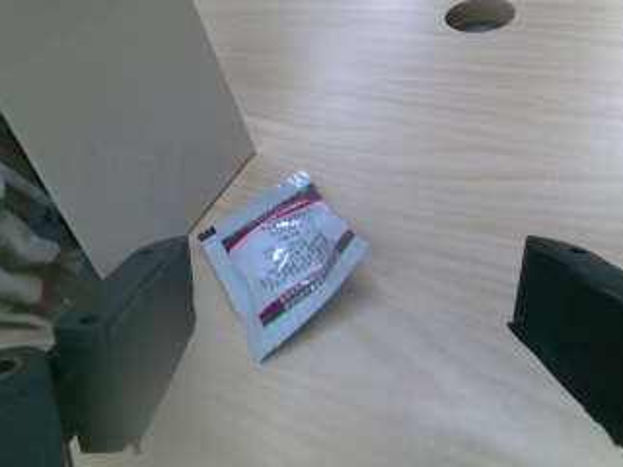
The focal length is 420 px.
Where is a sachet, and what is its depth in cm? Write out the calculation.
Location: (289, 255)
Edges: (230, 297), (345, 224)
Size in pixels = sqrt((345 - 230)^2 + (297 - 224)^2) = 136 px
Actual size: about 6.7 cm
Depth = focal length * actual size / size in pixels = 420 * 6.7 / 136 = 20.7 cm
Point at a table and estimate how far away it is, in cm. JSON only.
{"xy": [509, 146], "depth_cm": 23.0}
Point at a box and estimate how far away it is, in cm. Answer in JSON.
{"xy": [98, 117], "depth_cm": 17.5}
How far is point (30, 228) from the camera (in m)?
0.173
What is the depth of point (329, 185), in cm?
24.1
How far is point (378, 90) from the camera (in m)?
0.284
